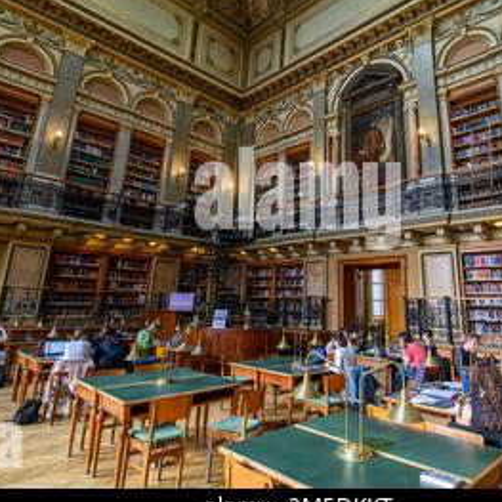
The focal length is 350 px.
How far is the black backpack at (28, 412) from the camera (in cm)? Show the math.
Edges: (12, 416), (41, 416)
Actual span ≈ 32.1 cm
Span in the image = 41 − 12 = 29 px
Distance from the camera = focal length × actual span / span in the image = 350 × 32.1 / 29 = 387.4 cm
